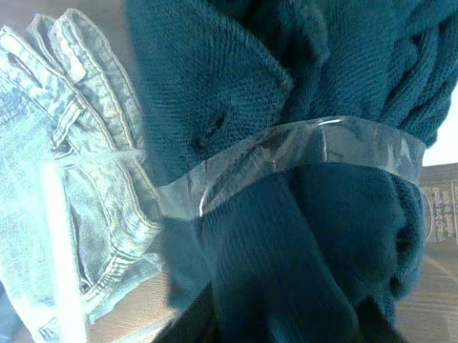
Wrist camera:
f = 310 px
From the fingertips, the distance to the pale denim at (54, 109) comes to 24.0 centimetres.
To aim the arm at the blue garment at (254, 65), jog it 0.5 centimetres left and 6.0 centimetres up.
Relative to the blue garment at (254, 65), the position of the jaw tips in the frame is lower.
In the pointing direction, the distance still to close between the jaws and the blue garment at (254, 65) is 4.2 centimetres.
